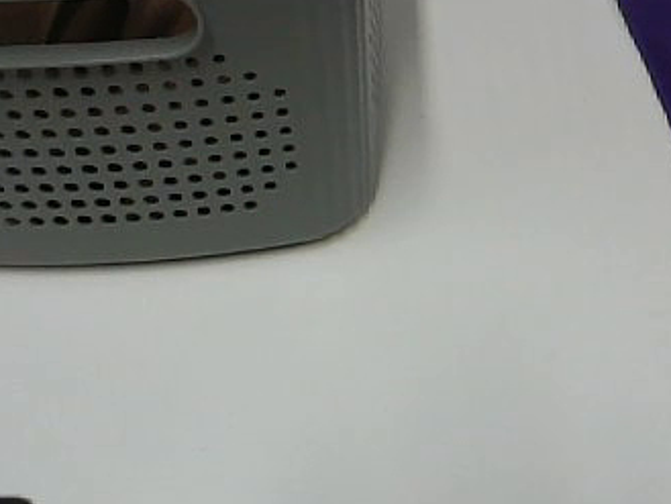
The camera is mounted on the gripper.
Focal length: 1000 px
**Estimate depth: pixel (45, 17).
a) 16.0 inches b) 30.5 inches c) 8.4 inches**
a) 16.0 inches

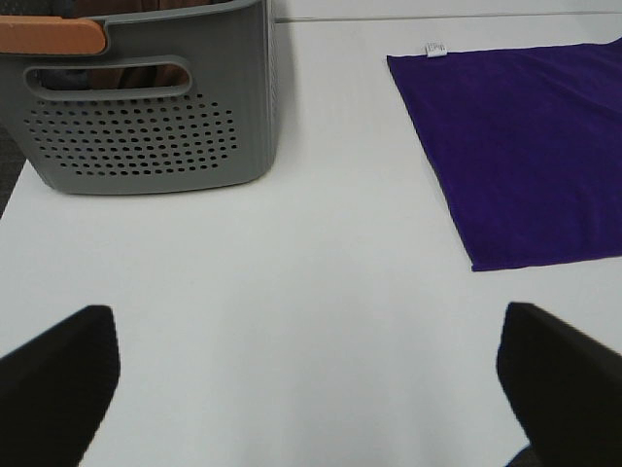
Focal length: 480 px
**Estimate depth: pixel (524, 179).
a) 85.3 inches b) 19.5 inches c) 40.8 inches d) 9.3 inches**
b) 19.5 inches

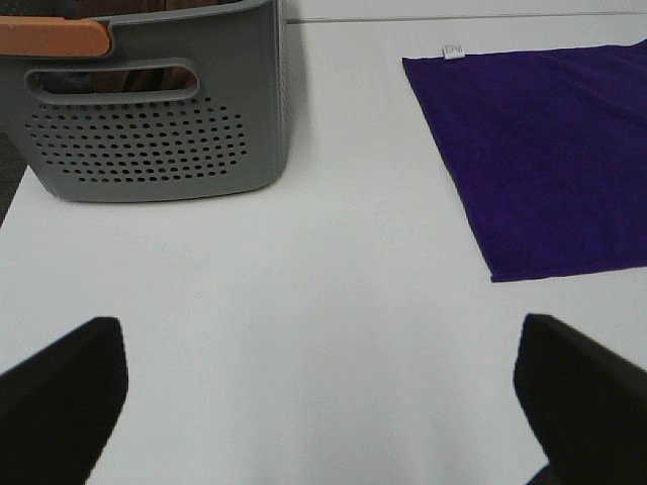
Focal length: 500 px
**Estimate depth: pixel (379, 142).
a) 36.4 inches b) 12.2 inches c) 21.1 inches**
c) 21.1 inches

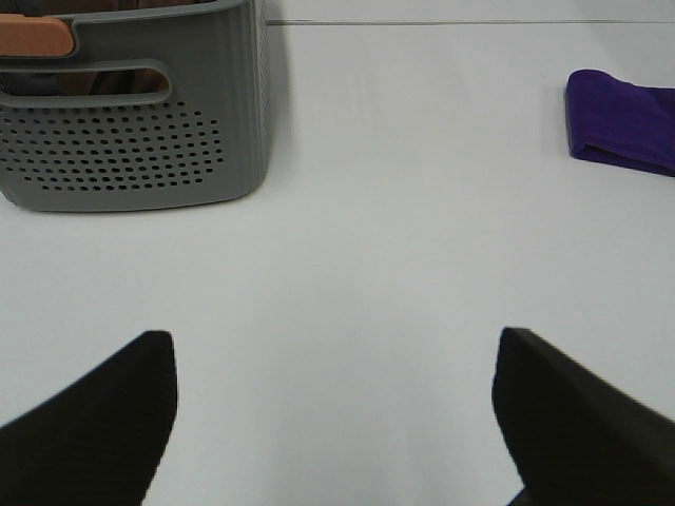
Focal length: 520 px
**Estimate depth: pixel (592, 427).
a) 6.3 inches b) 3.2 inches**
b) 3.2 inches

